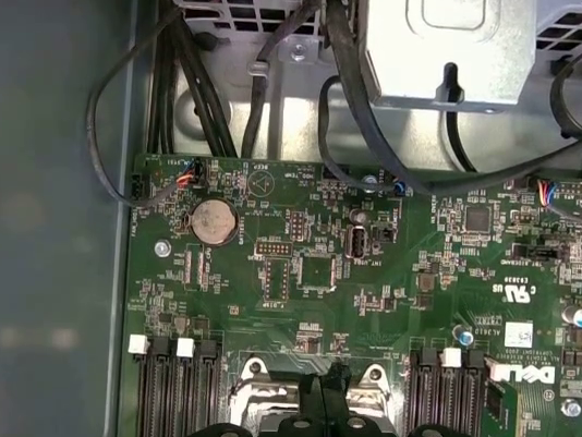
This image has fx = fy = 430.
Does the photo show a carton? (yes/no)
No.
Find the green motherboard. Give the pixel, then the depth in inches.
x=307, y=271, 8.0 in
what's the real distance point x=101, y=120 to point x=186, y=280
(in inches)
3.1 in.
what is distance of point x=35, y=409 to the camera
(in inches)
5.5 in.
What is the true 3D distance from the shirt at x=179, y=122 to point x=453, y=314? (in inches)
Can't see any shirt.
